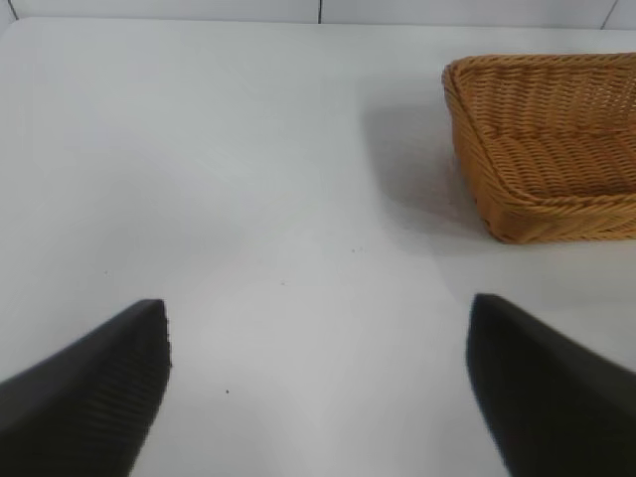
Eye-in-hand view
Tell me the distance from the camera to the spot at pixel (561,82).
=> 505 millimetres, roughly.
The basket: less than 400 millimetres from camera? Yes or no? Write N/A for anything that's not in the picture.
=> no
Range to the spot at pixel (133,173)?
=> Maybe 486 millimetres.
